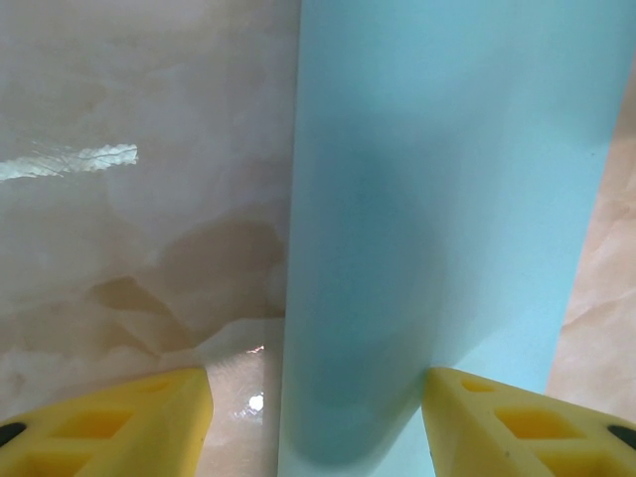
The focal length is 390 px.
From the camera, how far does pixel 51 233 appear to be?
7.3cm

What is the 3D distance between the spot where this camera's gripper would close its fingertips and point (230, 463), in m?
0.033

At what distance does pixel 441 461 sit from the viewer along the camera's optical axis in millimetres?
81

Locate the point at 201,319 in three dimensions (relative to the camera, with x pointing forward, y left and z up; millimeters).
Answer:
(86, 24, -17)

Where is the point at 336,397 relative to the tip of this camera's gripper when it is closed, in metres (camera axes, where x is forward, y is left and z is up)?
(0.001, -0.005, -0.003)

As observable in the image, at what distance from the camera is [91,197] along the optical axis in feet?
0.238

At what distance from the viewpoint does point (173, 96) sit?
7.1 cm

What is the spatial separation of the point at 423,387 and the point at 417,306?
0.065ft

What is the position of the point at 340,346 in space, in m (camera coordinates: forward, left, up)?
(0.091, -0.007, -0.024)

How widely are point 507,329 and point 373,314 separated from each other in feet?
0.145

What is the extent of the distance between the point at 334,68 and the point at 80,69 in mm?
44

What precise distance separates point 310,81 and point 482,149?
41 millimetres

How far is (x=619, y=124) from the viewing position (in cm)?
9.7

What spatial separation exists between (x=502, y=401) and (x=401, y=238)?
1.45 inches

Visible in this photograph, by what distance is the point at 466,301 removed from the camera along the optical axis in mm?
98

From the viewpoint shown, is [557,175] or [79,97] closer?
[79,97]

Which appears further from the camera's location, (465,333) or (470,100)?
(465,333)

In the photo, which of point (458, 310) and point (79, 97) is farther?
point (458, 310)

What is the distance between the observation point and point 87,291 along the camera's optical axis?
0.255ft

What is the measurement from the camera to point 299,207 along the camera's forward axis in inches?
3.22

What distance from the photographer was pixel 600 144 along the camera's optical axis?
9.7 cm

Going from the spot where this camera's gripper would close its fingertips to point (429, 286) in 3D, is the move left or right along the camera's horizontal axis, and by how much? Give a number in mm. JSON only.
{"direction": "right", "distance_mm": 27}

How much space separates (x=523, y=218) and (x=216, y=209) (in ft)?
0.241

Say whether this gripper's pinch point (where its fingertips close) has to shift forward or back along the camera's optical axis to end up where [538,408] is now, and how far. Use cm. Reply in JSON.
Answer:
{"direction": "back", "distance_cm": 2.4}

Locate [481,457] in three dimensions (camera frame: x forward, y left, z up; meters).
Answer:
(0.063, -0.028, -0.035)
